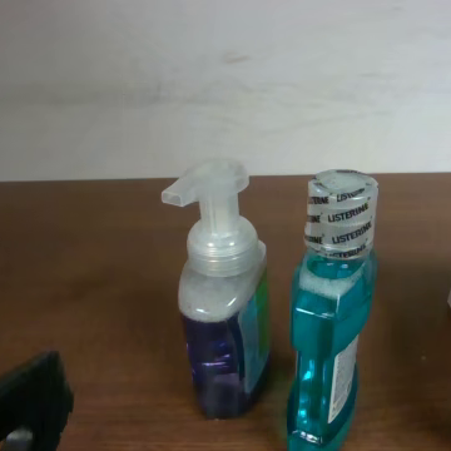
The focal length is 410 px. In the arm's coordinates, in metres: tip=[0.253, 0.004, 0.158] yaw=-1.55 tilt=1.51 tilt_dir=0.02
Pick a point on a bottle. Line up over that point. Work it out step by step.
Bottle: at (223, 296)
Where the gripper would land: below the image
Offset right in the image ~ -0.025 m
Offset up in the image ~ 0.110 m
Image right, in the arm's axes = (cos(yaw), sin(yaw)) = (cos(-1.55), sin(-1.55)) = (0.021, -1.000)
Image up, in the arm's axes = (-sin(yaw), cos(yaw)) = (1.000, 0.021)
Move = offset right * image right + offset up * image up = -0.025 * (0.021, -1.000) + 0.110 * (1.000, 0.021) = (0.109, 0.027) m
New position = tip + move = (0.253, 0.004) + (0.109, 0.027) = (0.362, 0.031) m
Length of the move = sqrt(0.109**2 + 0.027**2) = 0.112 m
Lined up before the move (within 0.02 m)? 0.112 >= 0.02, so no
